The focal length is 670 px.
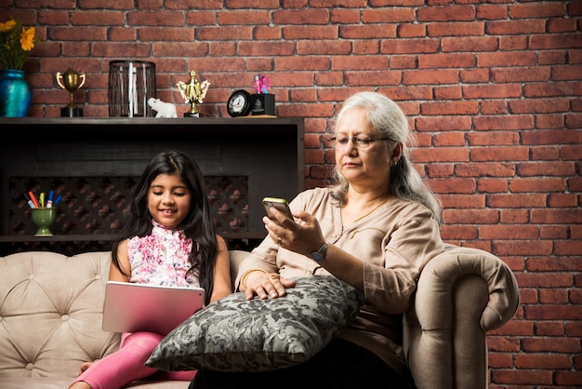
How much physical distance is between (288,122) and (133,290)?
1202 mm

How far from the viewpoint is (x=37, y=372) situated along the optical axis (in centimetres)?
243

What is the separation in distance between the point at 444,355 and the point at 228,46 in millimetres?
2034

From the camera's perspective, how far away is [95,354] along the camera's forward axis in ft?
8.05

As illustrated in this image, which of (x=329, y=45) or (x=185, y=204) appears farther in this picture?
(x=329, y=45)

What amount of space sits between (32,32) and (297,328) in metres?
2.18

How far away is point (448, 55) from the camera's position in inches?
130

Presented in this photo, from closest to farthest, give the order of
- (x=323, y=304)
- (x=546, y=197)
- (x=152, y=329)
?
(x=323, y=304), (x=152, y=329), (x=546, y=197)

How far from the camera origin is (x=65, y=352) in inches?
96.0

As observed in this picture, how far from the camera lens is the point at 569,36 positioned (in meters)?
3.28

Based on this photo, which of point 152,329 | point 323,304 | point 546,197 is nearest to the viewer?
point 323,304

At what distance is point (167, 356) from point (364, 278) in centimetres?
55

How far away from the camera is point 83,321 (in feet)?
8.17

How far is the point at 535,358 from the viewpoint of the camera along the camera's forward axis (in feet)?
10.7

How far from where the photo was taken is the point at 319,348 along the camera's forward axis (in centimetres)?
159

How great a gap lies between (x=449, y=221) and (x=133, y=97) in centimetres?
163

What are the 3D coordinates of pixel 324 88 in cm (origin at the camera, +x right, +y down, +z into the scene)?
(16, -52, 331)

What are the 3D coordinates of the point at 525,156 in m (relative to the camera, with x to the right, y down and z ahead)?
(1.15, -0.18, 3.28)

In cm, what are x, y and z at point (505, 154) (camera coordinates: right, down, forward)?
(105, -20, 329)

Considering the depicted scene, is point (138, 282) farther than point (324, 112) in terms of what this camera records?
No

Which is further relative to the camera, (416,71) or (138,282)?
(416,71)

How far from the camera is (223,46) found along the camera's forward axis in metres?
3.31

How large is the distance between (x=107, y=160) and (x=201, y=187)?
82 cm
